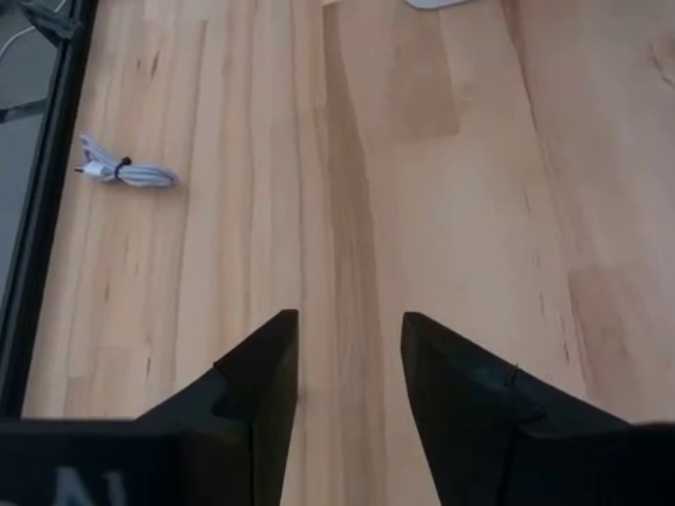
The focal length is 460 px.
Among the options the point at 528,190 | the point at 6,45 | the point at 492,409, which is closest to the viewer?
the point at 492,409

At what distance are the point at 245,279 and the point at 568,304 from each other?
0.671 feet

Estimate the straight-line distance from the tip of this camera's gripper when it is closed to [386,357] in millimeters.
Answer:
175

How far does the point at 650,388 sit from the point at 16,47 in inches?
101.97

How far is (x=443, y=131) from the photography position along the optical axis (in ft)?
1.051

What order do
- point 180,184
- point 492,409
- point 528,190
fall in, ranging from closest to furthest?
point 492,409
point 528,190
point 180,184

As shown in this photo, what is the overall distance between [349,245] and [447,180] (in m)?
0.078

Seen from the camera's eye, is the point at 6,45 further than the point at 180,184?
Yes

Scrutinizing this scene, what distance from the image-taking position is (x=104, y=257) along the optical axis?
1.174 feet

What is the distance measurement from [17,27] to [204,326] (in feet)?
8.136

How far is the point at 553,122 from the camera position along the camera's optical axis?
302 mm

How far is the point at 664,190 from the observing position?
10.68 inches

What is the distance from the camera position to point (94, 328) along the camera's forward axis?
1.105 feet

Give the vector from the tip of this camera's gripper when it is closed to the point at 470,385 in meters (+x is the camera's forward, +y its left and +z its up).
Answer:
(-0.038, -0.016, -0.001)

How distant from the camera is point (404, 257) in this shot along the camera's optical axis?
0.971ft

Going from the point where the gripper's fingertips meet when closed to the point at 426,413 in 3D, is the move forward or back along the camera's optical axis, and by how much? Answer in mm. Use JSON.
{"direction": "back", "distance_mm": 19}

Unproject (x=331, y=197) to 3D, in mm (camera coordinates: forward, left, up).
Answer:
(325, 5, 39)

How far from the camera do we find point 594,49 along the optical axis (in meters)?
0.313

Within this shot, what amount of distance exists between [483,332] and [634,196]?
4.75 inches

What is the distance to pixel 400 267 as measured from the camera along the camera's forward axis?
294 millimetres

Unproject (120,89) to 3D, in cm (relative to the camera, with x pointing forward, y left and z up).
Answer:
(42.1, 20.6, 15.6)

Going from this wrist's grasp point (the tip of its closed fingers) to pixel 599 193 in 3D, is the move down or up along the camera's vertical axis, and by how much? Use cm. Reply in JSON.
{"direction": "up", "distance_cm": 5.6}

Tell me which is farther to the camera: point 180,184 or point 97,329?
point 180,184

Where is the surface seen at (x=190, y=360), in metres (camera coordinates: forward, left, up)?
(0.308, 0.102, -0.074)

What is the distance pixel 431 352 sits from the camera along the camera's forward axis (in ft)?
0.283

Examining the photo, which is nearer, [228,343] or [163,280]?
[228,343]

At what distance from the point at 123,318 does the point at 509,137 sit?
0.997 ft
